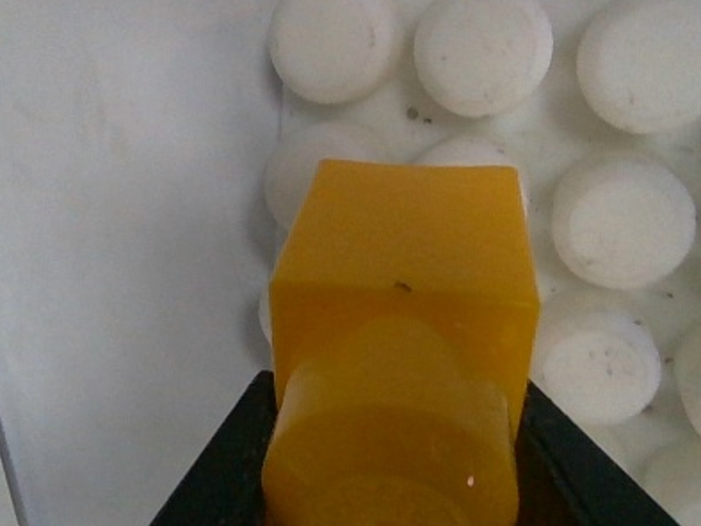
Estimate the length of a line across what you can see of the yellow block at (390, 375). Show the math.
Real span: about 3.0 cm
Edge pixels: (276, 371), (525, 380)
Span in the image = sqrt((525 - 276)^2 + (380 - 371)^2) = 249 px
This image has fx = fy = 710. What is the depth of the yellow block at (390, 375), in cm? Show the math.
Depth = focal length * real span / span in the image = 710 * 3.0 / 249 = 8.6 cm
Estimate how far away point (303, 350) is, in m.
0.086
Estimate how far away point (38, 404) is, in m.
0.245
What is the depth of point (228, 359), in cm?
20.7
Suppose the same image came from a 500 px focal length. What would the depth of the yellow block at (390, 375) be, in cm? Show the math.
Depth = focal length * real span / span in the image = 500 * 3.0 / 249 = 6.0 cm
